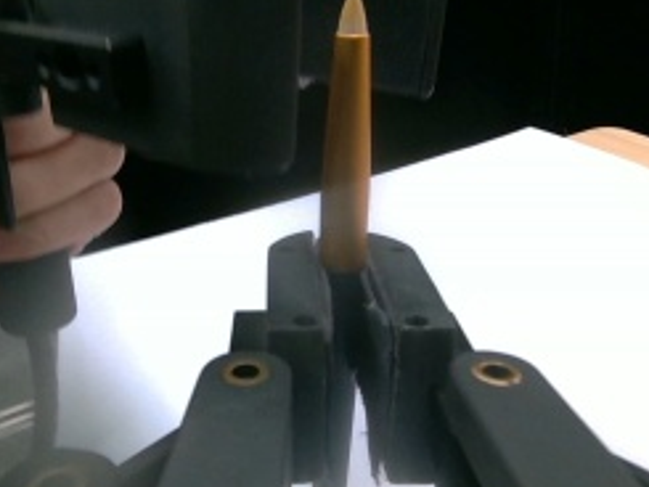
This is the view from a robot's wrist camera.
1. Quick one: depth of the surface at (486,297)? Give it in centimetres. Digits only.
38
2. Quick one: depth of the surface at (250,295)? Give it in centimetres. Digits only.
42
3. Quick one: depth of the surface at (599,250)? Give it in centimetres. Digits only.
41
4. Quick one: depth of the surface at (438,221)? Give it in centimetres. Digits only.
48
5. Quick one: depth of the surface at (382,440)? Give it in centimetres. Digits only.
8
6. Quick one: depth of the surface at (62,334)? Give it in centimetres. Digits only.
40
